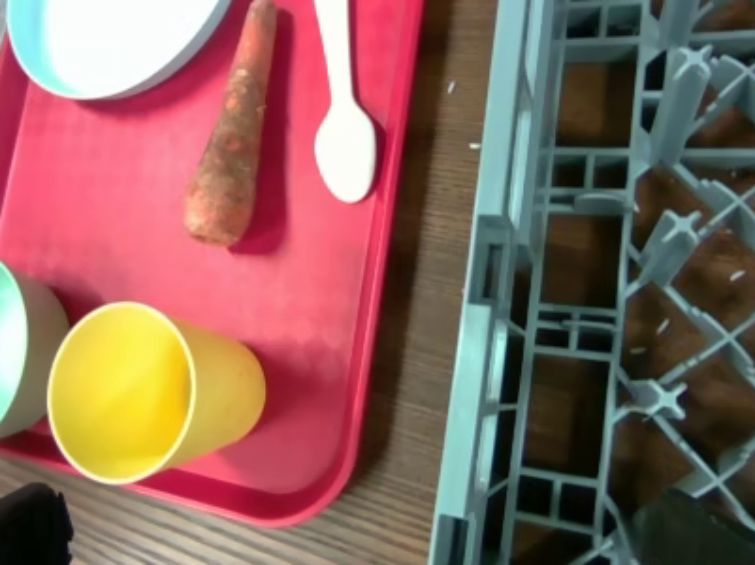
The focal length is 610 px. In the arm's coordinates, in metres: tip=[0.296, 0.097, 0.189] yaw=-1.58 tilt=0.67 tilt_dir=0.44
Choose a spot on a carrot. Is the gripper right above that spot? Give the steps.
Carrot: pixel (221, 196)
Where the gripper would land: (458, 458)
Error right in the picture ≈ -0.128 m
Error up in the picture ≈ 0.118 m
Picture right, in the arm's axes = (cos(yaw), sin(yaw)) = (cos(-1.58), sin(-1.58)) = (-0.009, -1.000)
Picture up, in the arm's axes = (-sin(yaw), cos(yaw)) = (1.000, -0.009)
Move = error right * picture right + error up * picture up = -0.128 * (-0.009, -1.000) + 0.118 * (1.000, -0.009) = (0.119, 0.127) m
New position = tip + move = (0.296, 0.097) + (0.119, 0.127) = (0.415, 0.224) m
Length of the move = sqrt(0.119^2 + 0.127^2) = 0.174 m
Lined up (within 0.02 m)? 0.174 >= 0.02, so no
